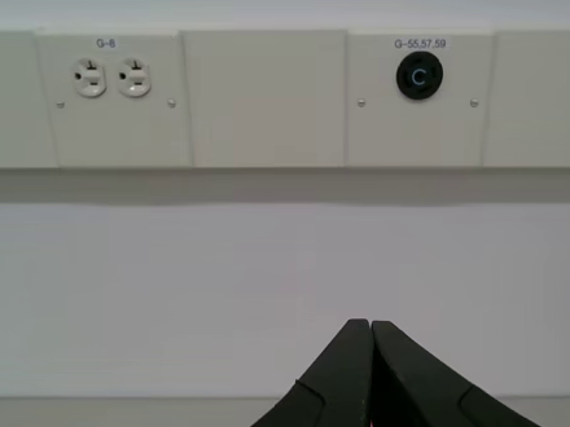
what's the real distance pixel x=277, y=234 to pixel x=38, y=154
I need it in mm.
232 millimetres
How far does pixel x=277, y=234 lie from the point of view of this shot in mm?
527 millimetres
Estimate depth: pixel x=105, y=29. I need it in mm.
432 millimetres
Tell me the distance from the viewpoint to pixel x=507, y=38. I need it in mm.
406 millimetres
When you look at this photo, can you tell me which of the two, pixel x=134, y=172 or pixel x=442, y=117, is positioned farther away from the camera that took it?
pixel x=134, y=172
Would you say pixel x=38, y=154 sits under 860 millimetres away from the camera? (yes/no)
yes
